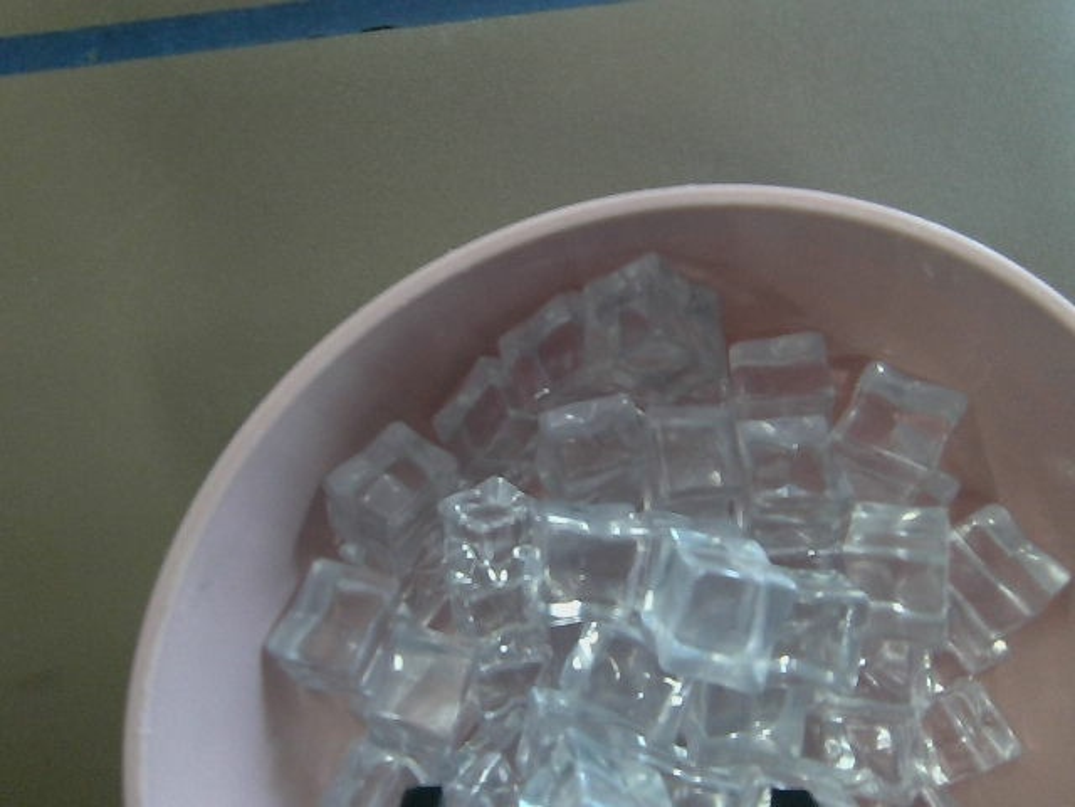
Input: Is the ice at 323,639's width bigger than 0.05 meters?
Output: Nope.
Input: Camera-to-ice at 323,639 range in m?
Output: 0.175
